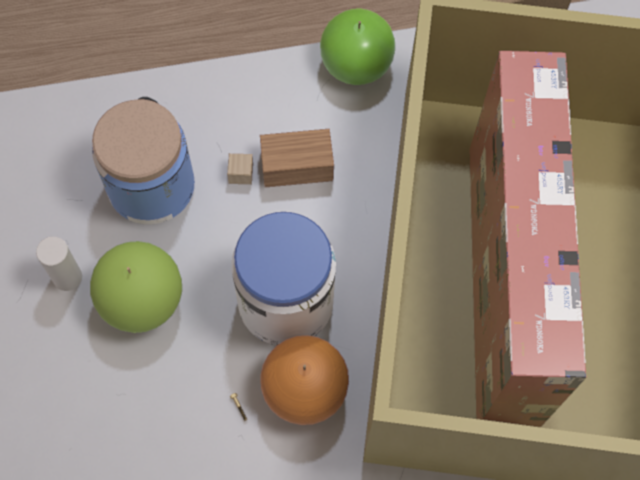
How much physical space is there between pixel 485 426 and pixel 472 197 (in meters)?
0.301

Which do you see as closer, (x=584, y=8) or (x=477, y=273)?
(x=477, y=273)

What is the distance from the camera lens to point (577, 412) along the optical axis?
3.237 ft

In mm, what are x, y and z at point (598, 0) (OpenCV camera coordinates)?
(294, -253, 1155)

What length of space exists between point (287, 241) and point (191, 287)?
15.3 centimetres

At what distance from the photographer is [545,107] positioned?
0.894 m

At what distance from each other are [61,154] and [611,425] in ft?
1.916

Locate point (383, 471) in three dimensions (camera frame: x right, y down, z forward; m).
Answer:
(0.056, 0.205, 0.968)

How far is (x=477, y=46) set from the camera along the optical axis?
1.002 metres

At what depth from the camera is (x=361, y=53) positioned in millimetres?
1056

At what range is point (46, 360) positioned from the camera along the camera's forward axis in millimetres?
1003

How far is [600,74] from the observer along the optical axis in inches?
40.08

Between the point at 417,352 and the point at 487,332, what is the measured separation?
0.308ft

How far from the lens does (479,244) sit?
0.996 meters

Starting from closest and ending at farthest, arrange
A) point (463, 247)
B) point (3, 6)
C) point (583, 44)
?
point (583, 44) < point (463, 247) < point (3, 6)

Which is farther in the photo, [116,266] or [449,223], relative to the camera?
[449,223]

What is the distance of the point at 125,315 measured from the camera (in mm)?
957
